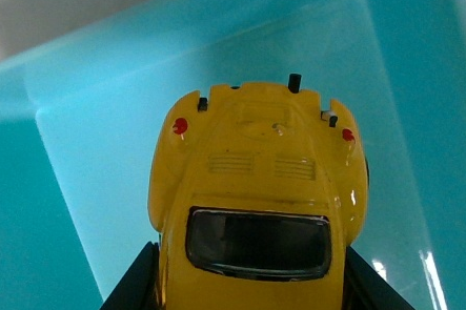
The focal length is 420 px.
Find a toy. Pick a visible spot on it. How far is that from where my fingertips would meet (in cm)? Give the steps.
Where the fingertips would meet: pixel (236, 246), depth: about 10.2 cm
Toy: pixel (252, 247), depth: about 7.5 cm
Forward = object depth - fingertip depth = 7.5 - 10.2 = -2.7 cm
Right of the fingertips: about 0.1 cm
Down from the fingertips: about -0.5 cm
Total distance = sqrt(forward^2 + right^2 + down^2) = sqrt((-2.7)^2 + 0.1^2 + (-0.5)^2) = 2.7 cm
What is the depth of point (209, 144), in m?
0.080
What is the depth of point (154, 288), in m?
0.077
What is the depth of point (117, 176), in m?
0.284
